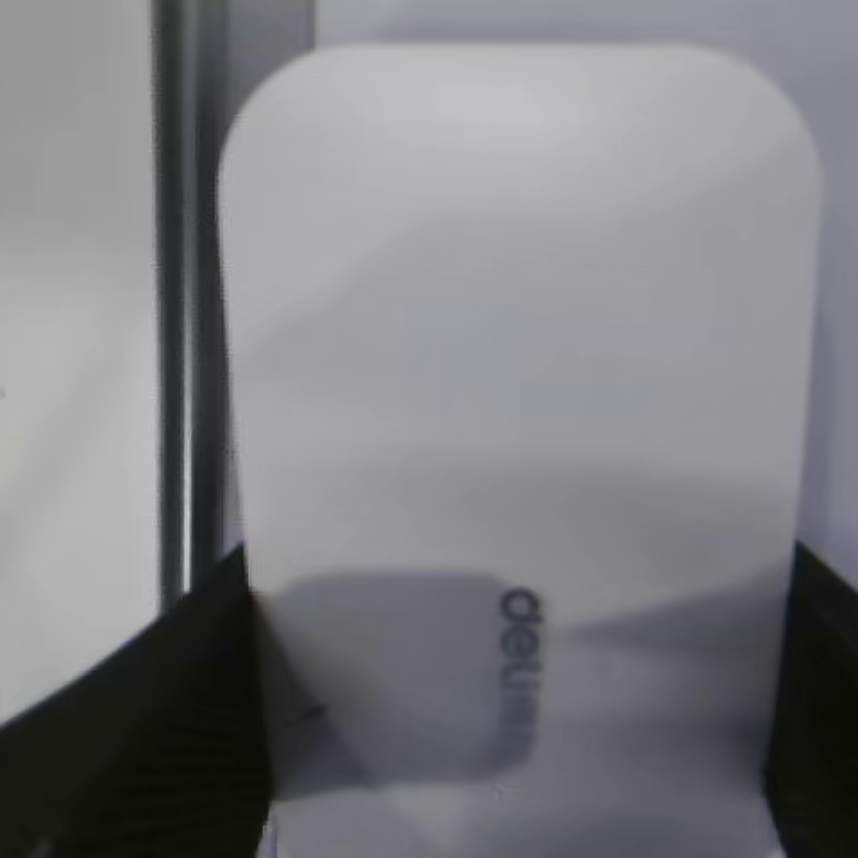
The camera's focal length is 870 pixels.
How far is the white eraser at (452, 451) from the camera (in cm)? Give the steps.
Actual size ≈ 6.0 cm
Opposite edges: (236, 451), (803, 451)
Size in pixels = 803 - 236 = 567 px
Depth = focal length * actual size / size in pixels = 870 * 6.0 / 567 = 9.2 cm
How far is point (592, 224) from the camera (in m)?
0.086
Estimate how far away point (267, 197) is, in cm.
8.5
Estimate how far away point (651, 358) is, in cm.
9.0
